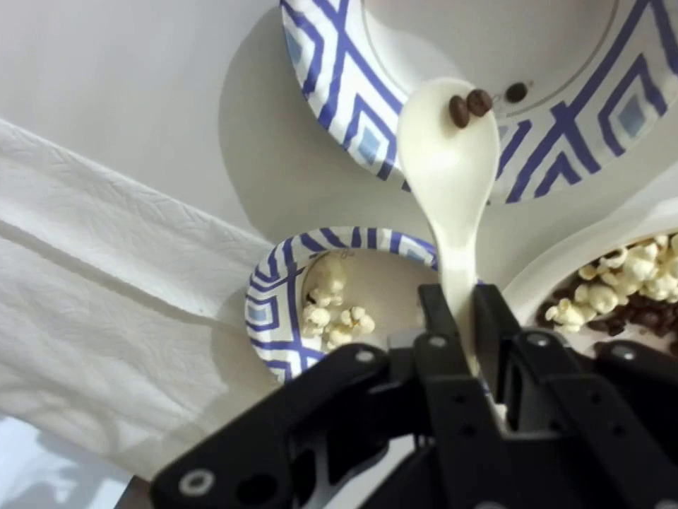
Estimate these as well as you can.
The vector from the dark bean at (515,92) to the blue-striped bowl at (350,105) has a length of 0.072 metres.
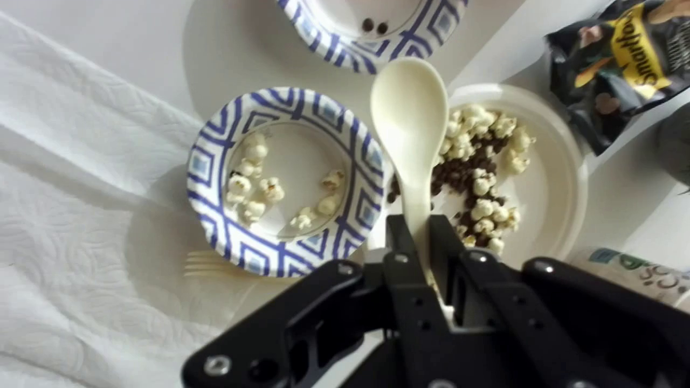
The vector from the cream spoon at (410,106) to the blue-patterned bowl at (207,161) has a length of 0.176 metres.
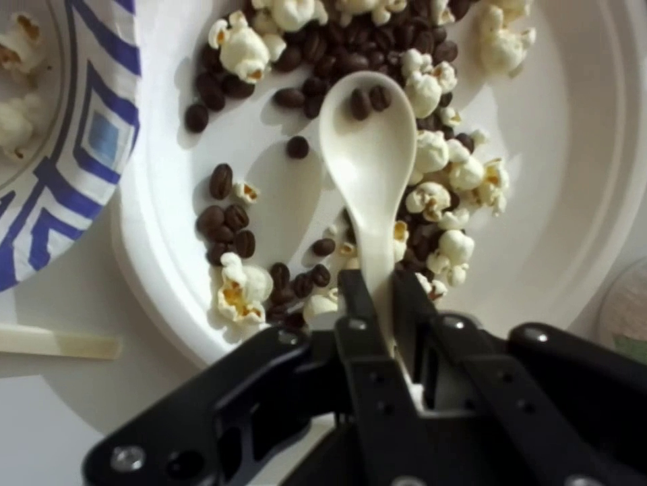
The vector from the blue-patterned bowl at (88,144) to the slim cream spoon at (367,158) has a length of 0.093 metres.
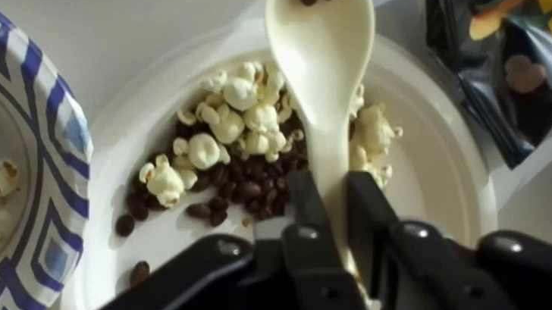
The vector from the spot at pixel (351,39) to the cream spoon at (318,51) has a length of 0.011 metres.
